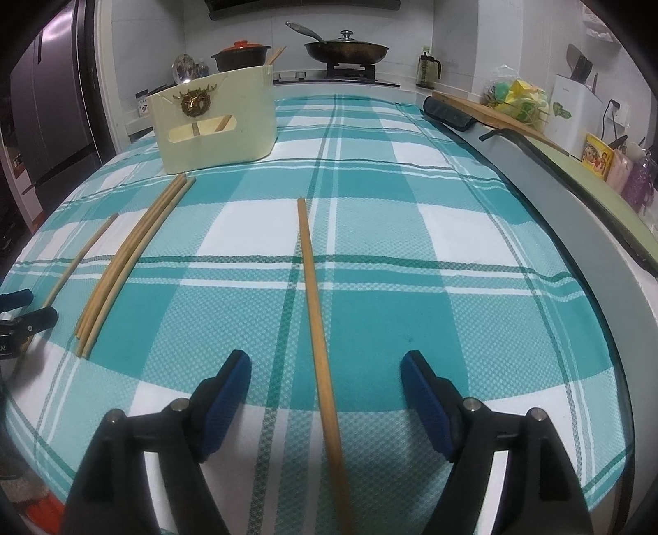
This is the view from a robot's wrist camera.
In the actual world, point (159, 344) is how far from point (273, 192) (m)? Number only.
0.169
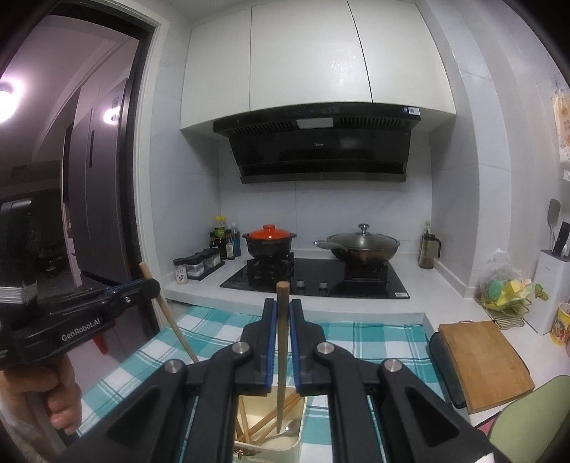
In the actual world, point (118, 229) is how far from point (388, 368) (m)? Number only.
1.079
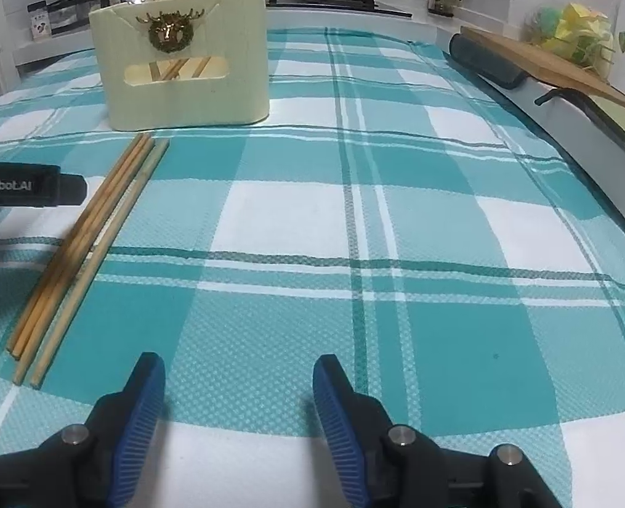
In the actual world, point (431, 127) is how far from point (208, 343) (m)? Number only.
0.307
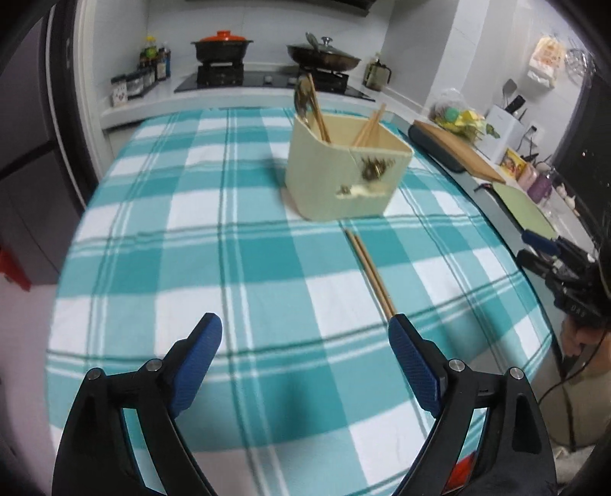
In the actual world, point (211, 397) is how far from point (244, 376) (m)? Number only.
0.040
